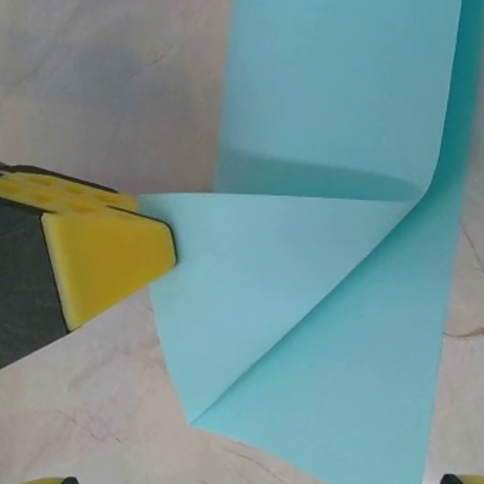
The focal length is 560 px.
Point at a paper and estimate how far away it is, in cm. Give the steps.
Location: (303, 299)
Opposite edges: (155, 196), (454, 237)
Span in the image = √((454 - 155)² + (237 - 196)²) = 302 px
Real span ≈ 9.3 cm
Distance = focal length · real span / span in the image = 560 · 9.3 / 302 = 17.2 cm
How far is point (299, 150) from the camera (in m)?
0.182
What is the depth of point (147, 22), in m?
0.241
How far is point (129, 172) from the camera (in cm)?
26.0
